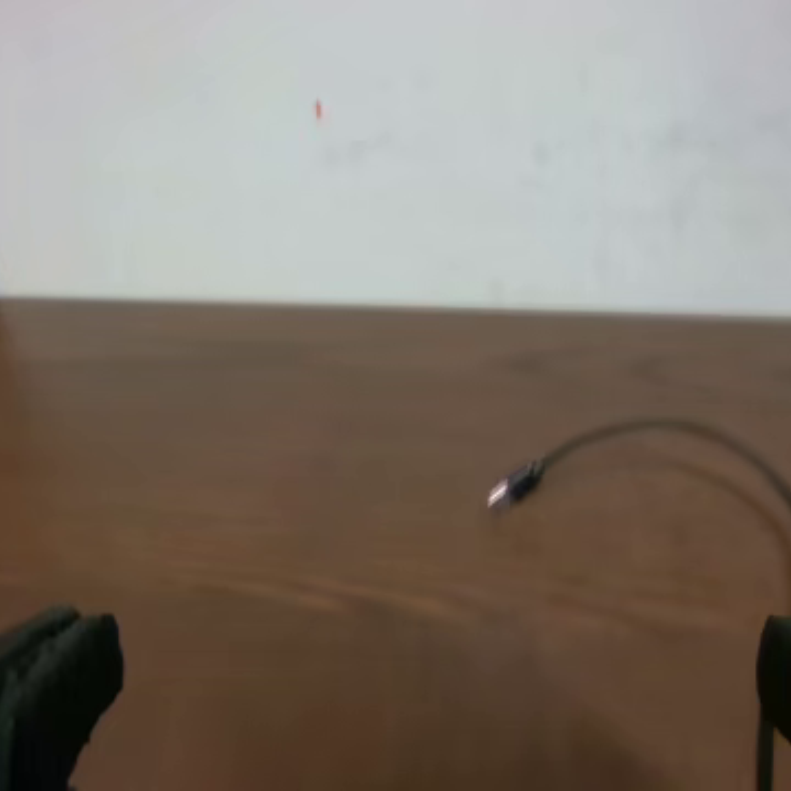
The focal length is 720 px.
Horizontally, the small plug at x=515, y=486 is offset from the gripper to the right.
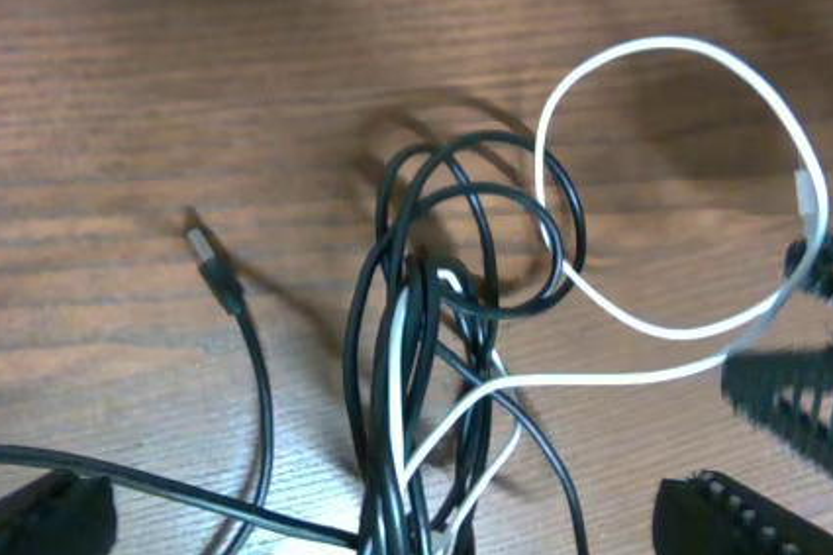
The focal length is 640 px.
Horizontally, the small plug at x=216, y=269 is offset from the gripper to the left.
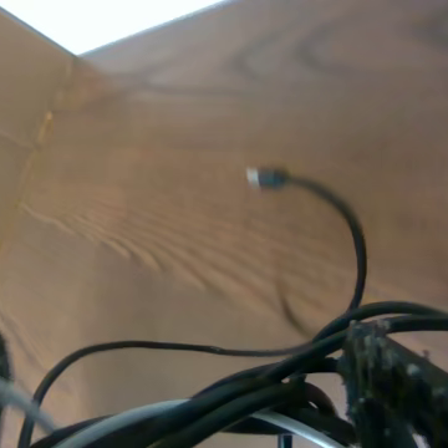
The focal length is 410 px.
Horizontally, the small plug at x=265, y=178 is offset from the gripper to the right.
